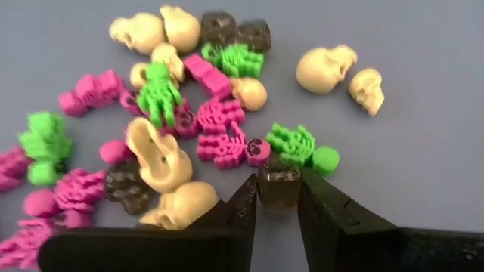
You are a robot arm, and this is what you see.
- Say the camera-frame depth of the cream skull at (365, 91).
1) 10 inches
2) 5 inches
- 2
